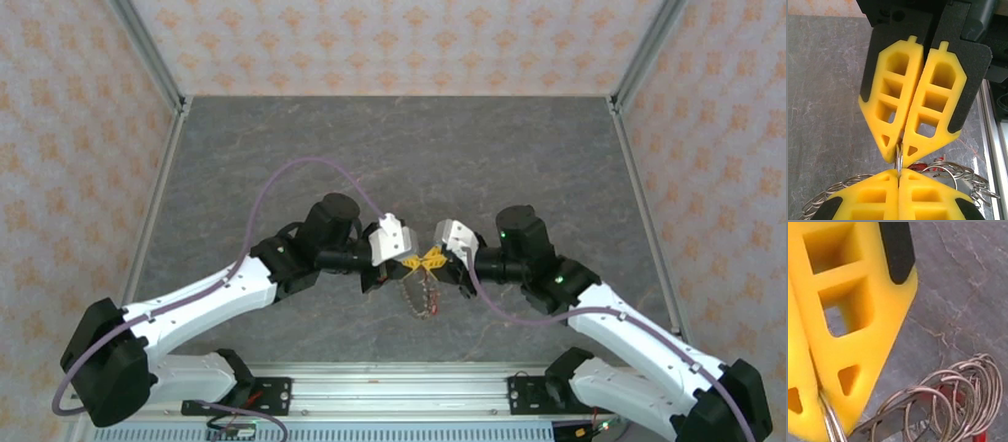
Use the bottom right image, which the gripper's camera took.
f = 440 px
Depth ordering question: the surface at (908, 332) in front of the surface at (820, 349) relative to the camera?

no

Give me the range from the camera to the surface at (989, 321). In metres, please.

The camera is 0.366 metres from the surface at (989, 321).

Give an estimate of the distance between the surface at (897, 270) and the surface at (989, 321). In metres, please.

About 0.285 metres apart.

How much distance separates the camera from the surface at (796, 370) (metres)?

Somewhere near 0.085 metres.

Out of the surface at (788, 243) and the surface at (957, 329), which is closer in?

the surface at (788, 243)

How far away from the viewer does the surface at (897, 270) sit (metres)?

Close to 0.091 metres.

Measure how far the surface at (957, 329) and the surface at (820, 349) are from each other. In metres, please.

Somewhere around 0.277 metres.

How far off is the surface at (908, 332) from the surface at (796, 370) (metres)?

My estimate is 0.267 metres.

